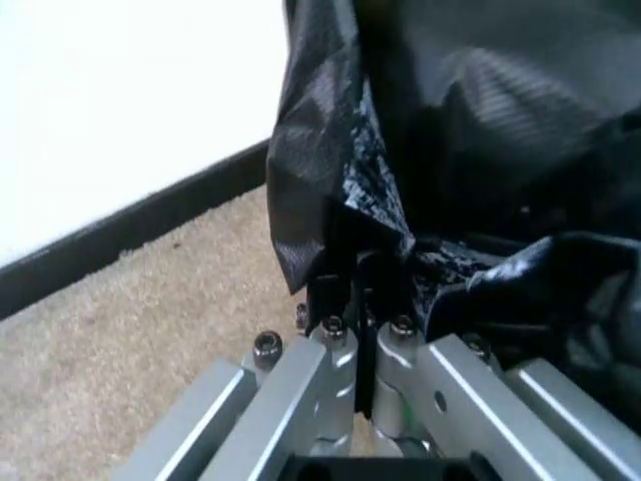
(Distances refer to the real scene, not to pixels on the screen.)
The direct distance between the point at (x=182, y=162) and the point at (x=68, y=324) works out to 0.208 m.
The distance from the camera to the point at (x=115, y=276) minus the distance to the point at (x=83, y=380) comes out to 0.080 m.
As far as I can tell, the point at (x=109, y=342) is 0.384 m from the camera.
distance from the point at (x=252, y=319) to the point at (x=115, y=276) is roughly 0.211 m
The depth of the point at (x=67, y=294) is 0.433 m.
